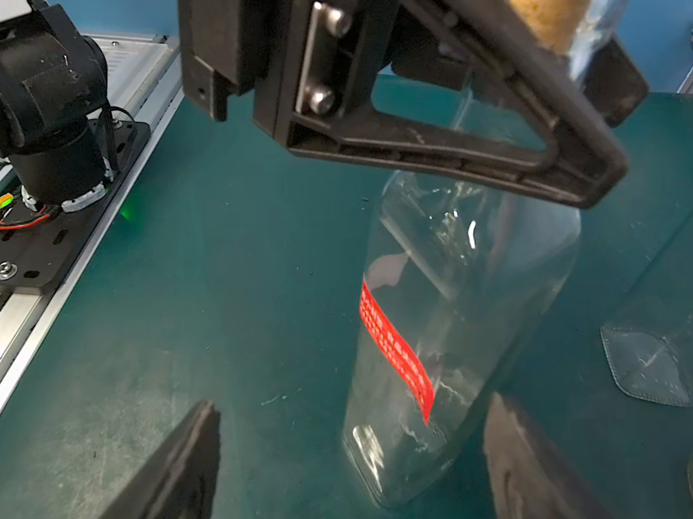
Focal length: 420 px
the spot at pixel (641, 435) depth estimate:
12in.
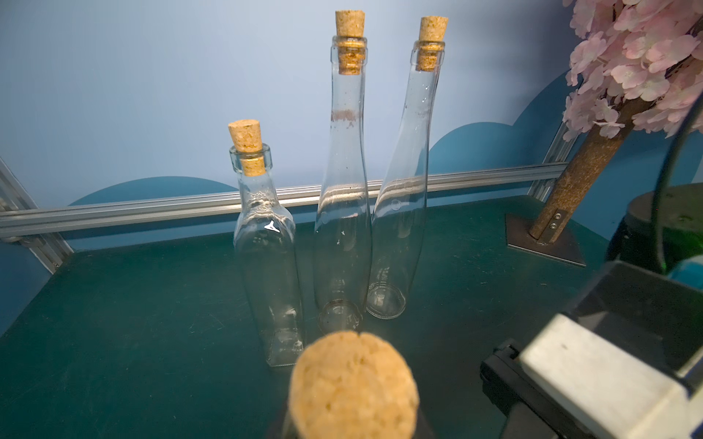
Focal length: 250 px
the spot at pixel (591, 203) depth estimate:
25in.
